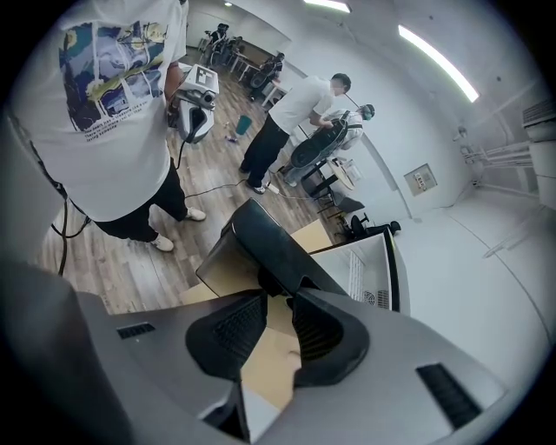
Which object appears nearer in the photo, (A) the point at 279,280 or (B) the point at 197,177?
(A) the point at 279,280

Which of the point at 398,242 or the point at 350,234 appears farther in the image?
the point at 350,234

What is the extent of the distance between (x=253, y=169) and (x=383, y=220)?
2.768m

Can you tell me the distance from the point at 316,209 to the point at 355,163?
1.132m

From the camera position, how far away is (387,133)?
182.4 cm

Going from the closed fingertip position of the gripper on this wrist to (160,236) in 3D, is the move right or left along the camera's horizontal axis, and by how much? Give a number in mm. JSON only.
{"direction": "left", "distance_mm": 945}

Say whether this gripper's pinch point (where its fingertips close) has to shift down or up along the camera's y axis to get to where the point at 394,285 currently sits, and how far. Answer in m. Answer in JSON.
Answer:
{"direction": "down", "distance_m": 0.128}

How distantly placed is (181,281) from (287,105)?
177.4cm

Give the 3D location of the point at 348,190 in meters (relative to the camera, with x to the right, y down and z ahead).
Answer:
(1.585, -0.724, 2.763)

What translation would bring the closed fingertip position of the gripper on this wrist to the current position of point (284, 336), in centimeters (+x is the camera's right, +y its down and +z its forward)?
(3.2, 49.4, 40.9)

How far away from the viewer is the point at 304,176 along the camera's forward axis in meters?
2.620

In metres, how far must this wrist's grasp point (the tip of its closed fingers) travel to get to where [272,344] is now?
0.612

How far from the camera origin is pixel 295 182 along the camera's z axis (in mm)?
2309

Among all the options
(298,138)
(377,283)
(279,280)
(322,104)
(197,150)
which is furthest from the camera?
(298,138)

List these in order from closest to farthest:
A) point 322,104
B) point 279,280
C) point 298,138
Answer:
1. point 279,280
2. point 322,104
3. point 298,138

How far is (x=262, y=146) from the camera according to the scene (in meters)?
1.241

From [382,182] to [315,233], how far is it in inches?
95.27

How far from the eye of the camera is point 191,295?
1.248 ft

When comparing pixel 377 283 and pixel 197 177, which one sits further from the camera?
pixel 197 177

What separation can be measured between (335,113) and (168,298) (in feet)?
8.239

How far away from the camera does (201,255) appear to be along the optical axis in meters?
1.076

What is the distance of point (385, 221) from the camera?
238.2cm

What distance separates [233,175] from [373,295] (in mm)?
1798

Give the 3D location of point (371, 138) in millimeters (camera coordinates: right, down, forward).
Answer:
(1860, -1696, 2077)

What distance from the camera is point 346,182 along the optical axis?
80.26 inches

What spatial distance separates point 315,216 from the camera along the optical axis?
2.393m

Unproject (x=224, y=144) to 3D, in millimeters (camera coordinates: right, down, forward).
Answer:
(-813, -1158, 1715)
